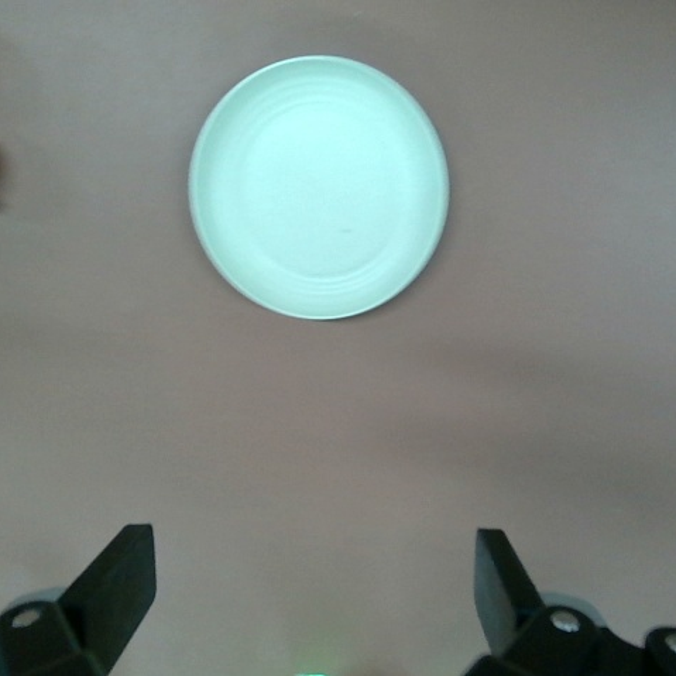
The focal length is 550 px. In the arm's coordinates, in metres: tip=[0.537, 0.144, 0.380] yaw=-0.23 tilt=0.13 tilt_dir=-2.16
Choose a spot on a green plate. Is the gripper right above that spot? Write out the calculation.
Green plate: at (321, 186)
Going straight down, the gripper lands at: (358, 313)
Error right in the picture ≈ -0.033 m
Error up in the picture ≈ 0.115 m
Picture right, in the arm's axes = (cos(yaw), sin(yaw)) = (cos(-0.23), sin(-0.23)) = (0.974, -0.228)
Picture up, in the arm's axes = (-sin(yaw), cos(yaw)) = (0.228, 0.974)
Move = error right × picture right + error up × picture up = -0.033 × (0.974, -0.228) + 0.115 × (0.228, 0.974) = (-0.006, 0.120) m
New position = tip + move = (0.537, 0.144) + (-0.006, 0.120) = (0.531, 0.264) m
Length of the move = √((-0.006)² + 0.120²) = 0.120 m
Lined up (within 0.02 m)? 0.120 ≥ 0.02, so no
